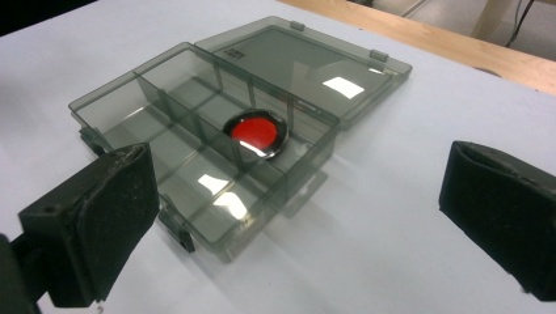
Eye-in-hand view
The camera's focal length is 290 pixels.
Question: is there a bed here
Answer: nope

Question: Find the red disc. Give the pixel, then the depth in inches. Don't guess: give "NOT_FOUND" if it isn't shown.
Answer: (256, 132), 10.2 inches

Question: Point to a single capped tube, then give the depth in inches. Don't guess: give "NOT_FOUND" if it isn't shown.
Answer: NOT_FOUND

